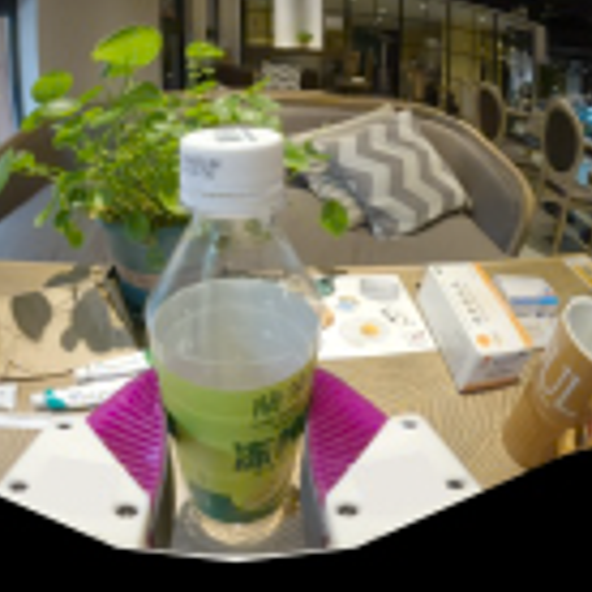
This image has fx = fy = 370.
Input: Report the depth value at the upright bottle. In m, please. Reply in plain English.
Output: 0.096 m or so.
